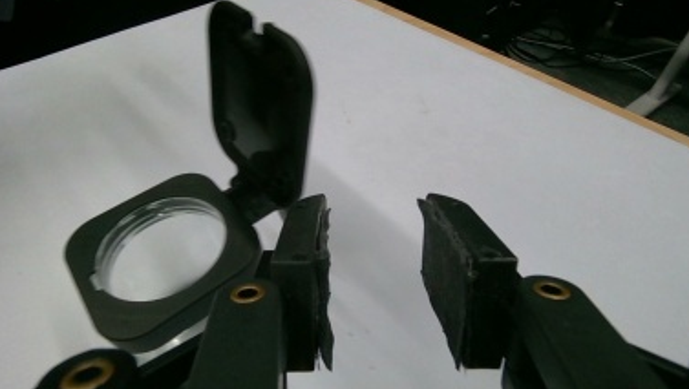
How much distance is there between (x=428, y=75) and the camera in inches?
16.09

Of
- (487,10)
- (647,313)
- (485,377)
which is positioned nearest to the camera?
(485,377)

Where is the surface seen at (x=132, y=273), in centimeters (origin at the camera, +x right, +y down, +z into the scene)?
(-13.9, 5.2, 25.9)

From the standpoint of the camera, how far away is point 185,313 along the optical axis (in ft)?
0.510

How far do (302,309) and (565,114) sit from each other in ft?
1.218

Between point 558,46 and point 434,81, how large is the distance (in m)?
1.659

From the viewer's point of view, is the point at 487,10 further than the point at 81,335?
Yes

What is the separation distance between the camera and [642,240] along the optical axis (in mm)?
270

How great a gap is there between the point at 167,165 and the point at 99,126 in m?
0.090

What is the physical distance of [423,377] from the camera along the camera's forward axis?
0.213 m

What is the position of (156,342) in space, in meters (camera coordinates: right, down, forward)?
(-0.073, 0.058, 0.153)

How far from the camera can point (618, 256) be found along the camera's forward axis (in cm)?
26.1

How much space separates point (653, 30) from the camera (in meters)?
1.680

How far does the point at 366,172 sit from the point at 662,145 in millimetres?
252

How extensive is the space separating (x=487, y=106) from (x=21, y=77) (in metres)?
0.473

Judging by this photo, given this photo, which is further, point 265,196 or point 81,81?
point 81,81

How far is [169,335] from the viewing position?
15.5 cm

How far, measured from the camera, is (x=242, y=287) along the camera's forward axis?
0.071 meters

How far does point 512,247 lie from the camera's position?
10.53 inches

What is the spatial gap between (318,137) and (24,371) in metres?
0.249

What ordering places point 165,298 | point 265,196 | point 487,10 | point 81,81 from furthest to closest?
point 487,10
point 81,81
point 265,196
point 165,298

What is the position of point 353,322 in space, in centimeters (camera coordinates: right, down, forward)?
(0.5, 7.6, 23.4)

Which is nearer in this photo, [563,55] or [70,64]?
[70,64]
